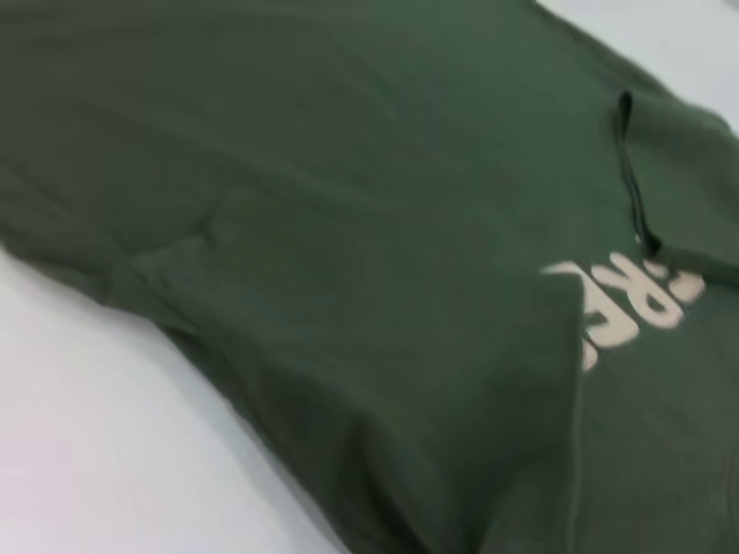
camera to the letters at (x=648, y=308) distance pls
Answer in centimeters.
Around 37.8 centimeters.
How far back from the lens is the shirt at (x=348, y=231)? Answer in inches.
Maybe 14.0 inches.
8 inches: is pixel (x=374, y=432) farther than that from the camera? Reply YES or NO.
YES.
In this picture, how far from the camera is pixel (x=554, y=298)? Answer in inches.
Somewhere near 14.2 inches.
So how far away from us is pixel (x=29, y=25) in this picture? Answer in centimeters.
Roughly 40.3 centimeters from the viewpoint.
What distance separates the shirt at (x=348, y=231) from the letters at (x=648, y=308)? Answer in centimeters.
It's about 16.6 centimeters.
